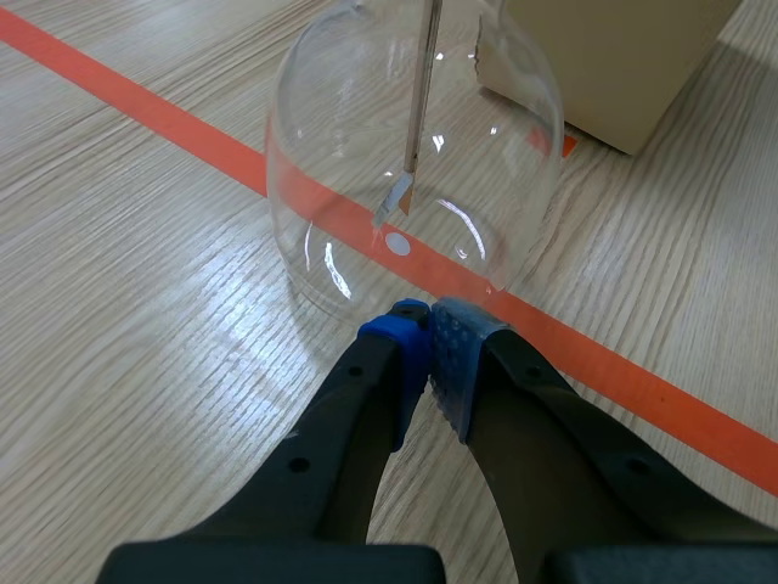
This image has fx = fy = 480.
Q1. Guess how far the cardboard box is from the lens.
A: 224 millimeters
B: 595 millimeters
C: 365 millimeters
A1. A

